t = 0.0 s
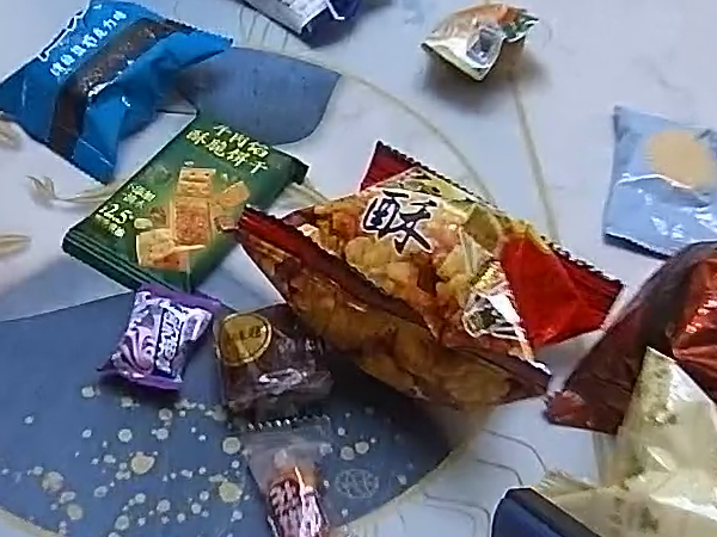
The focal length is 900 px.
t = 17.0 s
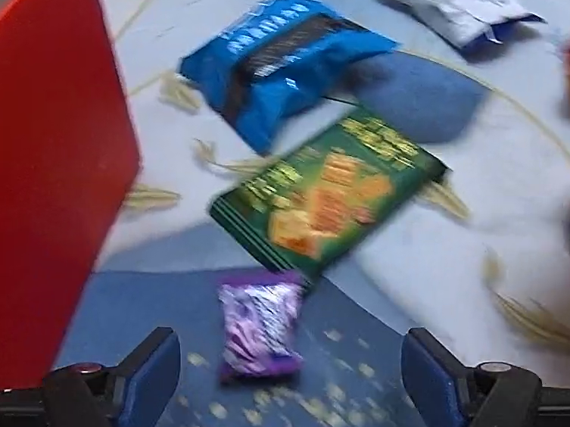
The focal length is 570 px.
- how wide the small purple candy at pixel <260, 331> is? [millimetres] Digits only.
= 23
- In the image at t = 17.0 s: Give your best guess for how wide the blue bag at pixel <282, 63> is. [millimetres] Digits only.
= 52
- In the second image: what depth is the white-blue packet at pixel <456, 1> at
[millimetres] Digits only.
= 296
